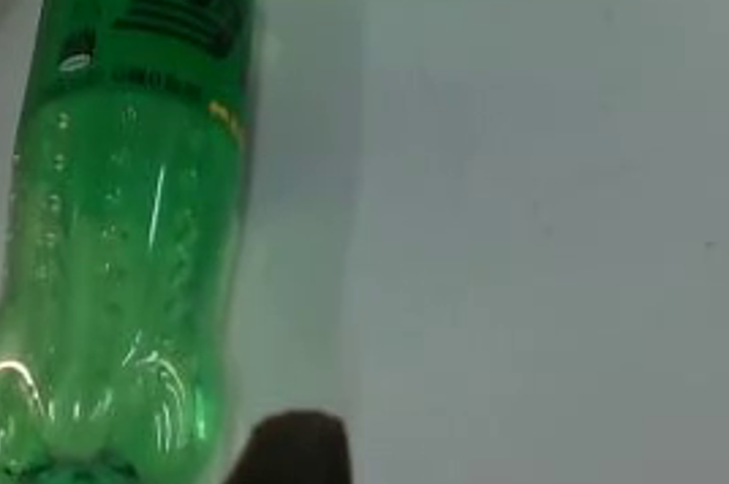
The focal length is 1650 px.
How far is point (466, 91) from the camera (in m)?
0.501
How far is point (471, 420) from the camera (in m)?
0.430
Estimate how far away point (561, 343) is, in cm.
44.4
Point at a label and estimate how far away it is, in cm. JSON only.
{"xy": [148, 9], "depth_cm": 44.9}
